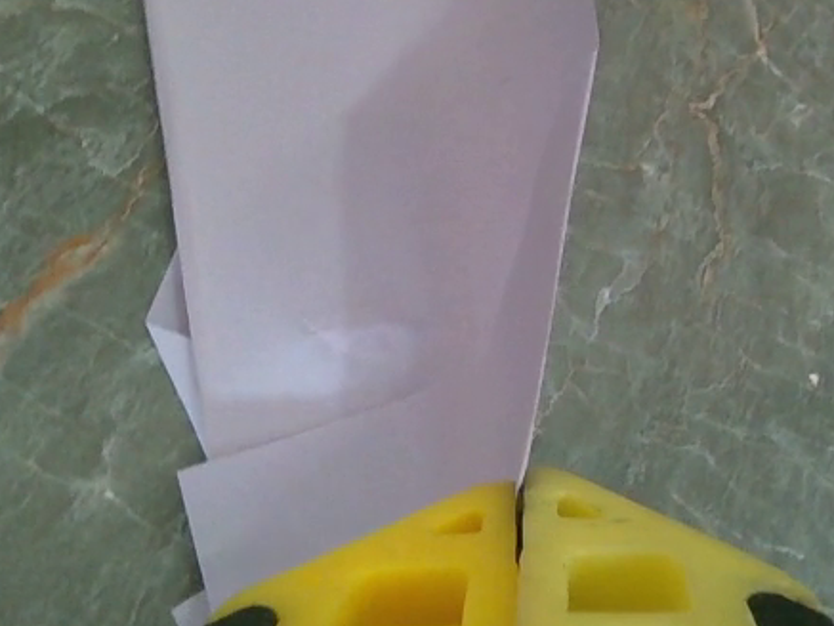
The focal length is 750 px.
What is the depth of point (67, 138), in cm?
13.1
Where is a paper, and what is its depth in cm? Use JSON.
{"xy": [373, 134], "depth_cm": 14.1}
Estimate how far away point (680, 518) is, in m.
0.14
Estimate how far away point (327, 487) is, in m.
0.11
